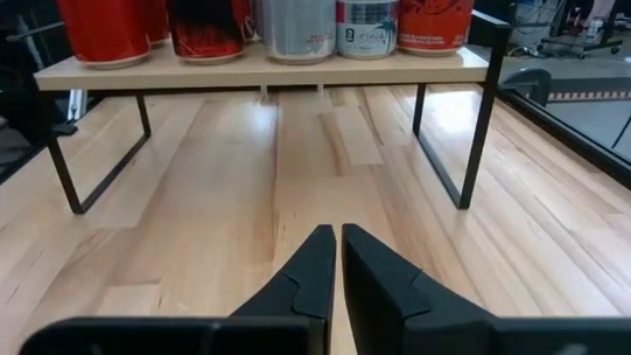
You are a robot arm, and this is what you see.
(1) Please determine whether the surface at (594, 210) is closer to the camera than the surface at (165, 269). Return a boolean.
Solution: false
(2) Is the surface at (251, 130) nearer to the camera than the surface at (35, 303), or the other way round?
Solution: Between the surface at (35, 303) and the surface at (251, 130), the one that comes first in depth is the surface at (35, 303).
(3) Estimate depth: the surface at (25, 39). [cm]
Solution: The surface at (25, 39) lies at roughly 32 centimetres from the camera.
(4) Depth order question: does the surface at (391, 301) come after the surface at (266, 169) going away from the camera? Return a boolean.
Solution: false
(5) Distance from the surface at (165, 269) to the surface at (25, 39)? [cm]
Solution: The straight-line distance between the surface at (25, 39) and the surface at (165, 269) is 23 centimetres.
